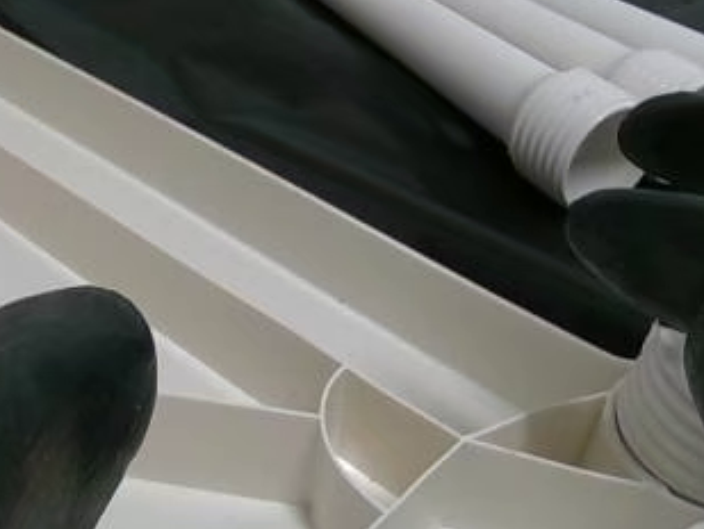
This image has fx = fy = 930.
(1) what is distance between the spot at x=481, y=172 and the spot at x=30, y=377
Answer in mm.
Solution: approximately 289 millimeters
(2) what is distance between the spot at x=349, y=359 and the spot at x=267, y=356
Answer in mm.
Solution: approximately 30 millimeters
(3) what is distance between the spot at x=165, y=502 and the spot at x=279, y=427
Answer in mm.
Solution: approximately 31 millimeters
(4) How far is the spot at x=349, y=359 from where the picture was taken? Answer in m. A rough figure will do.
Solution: approximately 0.26 meters
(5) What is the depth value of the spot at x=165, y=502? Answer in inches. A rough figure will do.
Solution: approximately 8 inches
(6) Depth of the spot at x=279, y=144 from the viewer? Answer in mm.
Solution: approximately 341 millimeters
